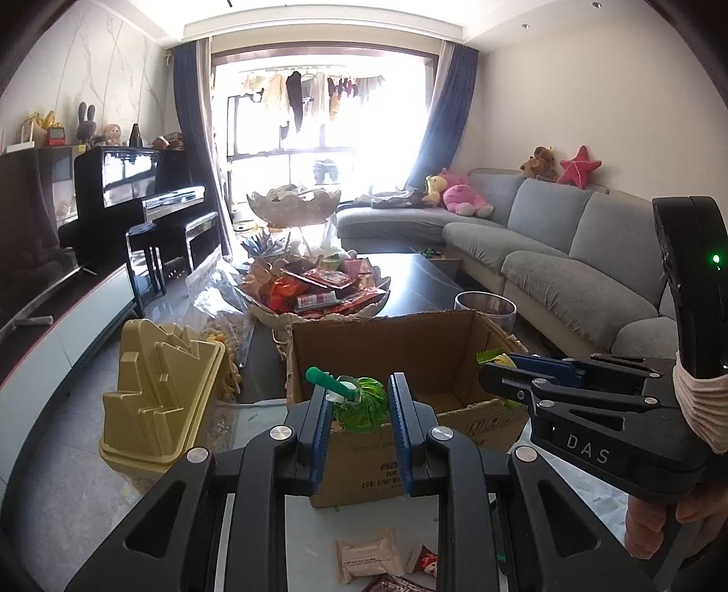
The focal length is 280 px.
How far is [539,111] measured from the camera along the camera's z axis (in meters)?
1.51

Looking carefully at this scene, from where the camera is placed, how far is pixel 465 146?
7.899 feet

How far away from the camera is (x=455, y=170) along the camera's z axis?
251.7 centimetres

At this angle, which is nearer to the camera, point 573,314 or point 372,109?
point 573,314

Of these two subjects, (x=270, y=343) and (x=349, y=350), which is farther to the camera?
(x=270, y=343)

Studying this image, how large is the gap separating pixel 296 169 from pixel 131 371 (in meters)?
4.17

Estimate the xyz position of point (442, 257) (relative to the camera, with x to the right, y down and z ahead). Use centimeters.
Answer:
(55.2, -34.9, 180.4)

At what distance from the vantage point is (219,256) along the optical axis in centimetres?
51.7

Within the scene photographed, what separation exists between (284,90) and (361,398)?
3384mm

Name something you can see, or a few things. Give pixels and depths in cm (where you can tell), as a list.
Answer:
- gold mountain-shaped container (159, 396): 20.4 cm
- green lollipop (360, 401): 10.9 cm
- grey sofa (568, 254)
- open cardboard box (428, 359): 35.0 cm

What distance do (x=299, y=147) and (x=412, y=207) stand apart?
2.50m

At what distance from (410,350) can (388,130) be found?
3.57 meters

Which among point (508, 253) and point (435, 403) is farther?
point (508, 253)

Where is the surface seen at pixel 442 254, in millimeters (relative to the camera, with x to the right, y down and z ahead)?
(567, -385, 1859)

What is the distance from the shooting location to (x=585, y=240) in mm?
1183

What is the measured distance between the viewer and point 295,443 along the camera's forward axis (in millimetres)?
75

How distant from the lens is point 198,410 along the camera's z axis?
0.770 ft

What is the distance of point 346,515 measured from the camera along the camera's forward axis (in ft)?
0.78
